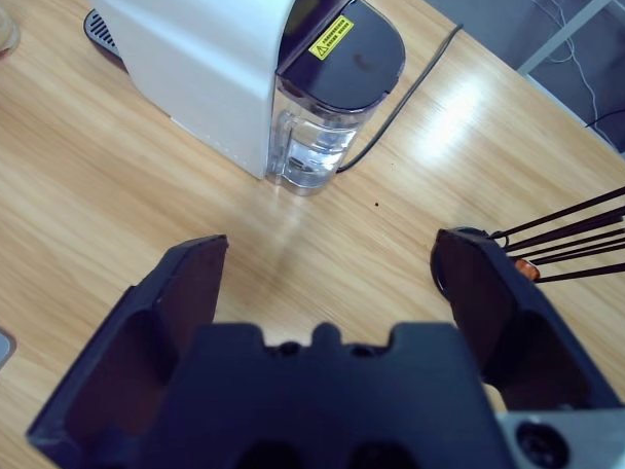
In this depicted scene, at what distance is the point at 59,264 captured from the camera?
30.4 centimetres

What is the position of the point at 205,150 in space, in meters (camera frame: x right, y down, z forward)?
(-0.124, -0.097, 0.366)

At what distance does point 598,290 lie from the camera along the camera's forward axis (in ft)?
1.38

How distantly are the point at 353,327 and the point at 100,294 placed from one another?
0.26m

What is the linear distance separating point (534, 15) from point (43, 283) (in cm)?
246.7

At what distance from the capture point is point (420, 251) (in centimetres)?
38.5

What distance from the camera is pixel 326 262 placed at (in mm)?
357

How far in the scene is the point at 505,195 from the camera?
1.418 feet

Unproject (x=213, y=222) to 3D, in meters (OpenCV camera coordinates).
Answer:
(-0.110, -0.013, 0.344)

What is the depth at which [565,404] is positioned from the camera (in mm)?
58

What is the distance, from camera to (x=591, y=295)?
0.42 metres

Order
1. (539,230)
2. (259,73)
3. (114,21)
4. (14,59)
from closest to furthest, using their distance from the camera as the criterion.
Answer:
(259,73)
(114,21)
(14,59)
(539,230)

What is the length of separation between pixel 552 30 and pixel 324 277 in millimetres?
2303

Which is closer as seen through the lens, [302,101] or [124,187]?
[302,101]

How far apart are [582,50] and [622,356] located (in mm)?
2189

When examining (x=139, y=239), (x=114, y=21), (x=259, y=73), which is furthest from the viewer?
(x=139, y=239)

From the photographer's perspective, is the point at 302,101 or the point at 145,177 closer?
the point at 302,101

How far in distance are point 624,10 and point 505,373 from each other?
3101 millimetres

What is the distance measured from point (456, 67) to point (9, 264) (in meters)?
0.62

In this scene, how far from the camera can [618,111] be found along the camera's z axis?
168.3 centimetres

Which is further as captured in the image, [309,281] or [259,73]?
[309,281]

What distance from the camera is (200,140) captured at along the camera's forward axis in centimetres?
36.7

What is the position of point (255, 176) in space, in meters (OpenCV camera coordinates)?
(-0.066, -0.067, 0.364)
